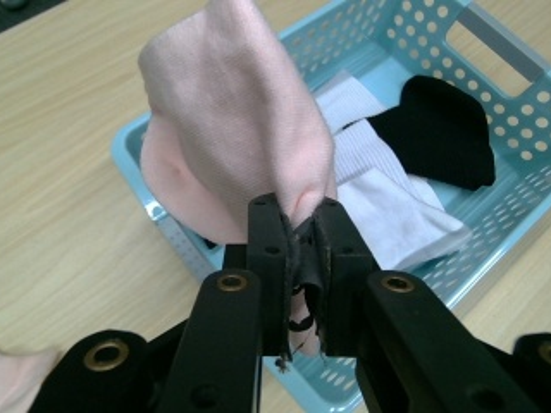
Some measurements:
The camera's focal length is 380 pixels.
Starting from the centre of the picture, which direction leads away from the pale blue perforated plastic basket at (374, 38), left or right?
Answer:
left
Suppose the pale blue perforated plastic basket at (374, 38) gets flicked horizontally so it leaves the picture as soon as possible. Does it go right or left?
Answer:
right
